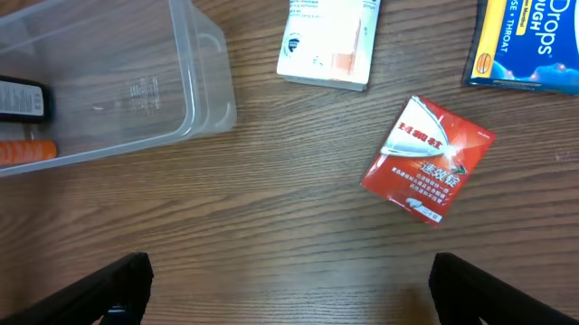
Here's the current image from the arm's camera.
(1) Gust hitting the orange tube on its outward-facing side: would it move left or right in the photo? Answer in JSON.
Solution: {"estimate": "right"}
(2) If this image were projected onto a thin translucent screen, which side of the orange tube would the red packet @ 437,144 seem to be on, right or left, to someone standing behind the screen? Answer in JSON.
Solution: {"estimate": "left"}
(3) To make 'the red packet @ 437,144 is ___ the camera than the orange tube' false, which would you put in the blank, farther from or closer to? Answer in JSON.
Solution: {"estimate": "farther from"}
